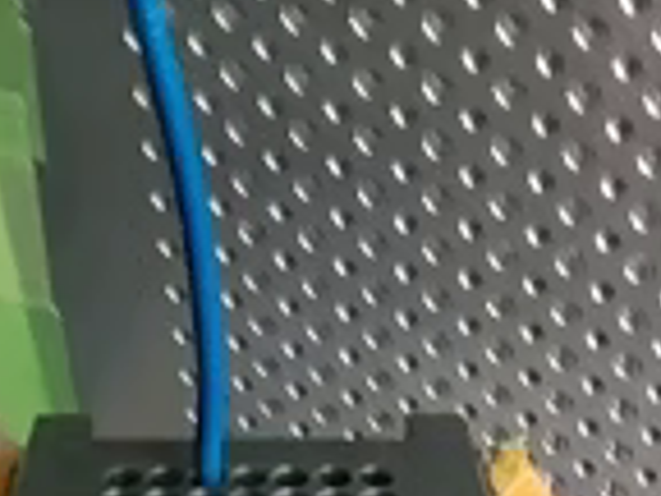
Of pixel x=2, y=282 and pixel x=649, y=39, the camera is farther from pixel x=2, y=282.
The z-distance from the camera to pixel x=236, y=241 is 45.0 centimetres.
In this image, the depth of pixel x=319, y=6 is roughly 39.0 centimetres.
